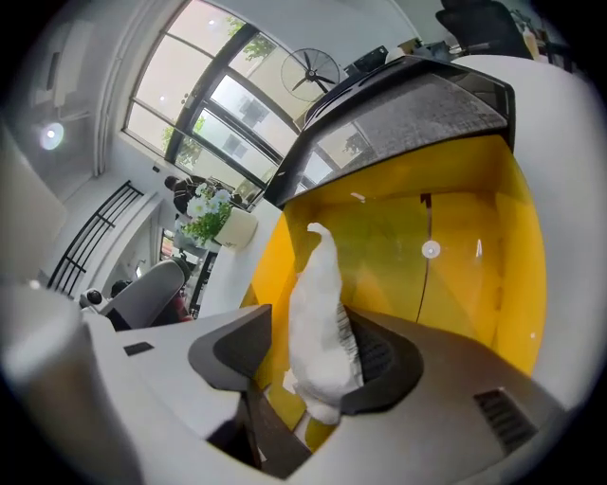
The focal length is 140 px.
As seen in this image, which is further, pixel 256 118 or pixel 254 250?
pixel 256 118

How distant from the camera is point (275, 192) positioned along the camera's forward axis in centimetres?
16.0

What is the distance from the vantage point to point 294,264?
0.566 ft

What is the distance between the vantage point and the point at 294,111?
229.5 centimetres

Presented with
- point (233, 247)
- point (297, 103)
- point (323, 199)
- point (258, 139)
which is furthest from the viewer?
point (258, 139)

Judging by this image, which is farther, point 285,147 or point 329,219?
point 285,147

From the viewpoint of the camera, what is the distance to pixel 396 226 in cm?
10.8

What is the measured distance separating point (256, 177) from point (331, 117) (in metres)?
3.635

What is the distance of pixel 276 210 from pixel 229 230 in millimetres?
126

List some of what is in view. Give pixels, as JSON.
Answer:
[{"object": "paper", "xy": [318, 313]}]

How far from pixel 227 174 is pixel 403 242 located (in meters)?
3.997

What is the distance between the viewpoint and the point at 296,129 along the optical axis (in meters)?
2.571

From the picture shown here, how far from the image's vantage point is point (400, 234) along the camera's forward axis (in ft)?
0.338

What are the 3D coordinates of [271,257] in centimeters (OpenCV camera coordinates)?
(-3.5, 2.2, 15.2)

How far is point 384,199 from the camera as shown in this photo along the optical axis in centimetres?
12.4

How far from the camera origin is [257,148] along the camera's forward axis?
277.7 centimetres

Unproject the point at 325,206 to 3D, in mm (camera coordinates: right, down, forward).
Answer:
(27, -39, 175)

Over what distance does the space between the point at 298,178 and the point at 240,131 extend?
3417mm
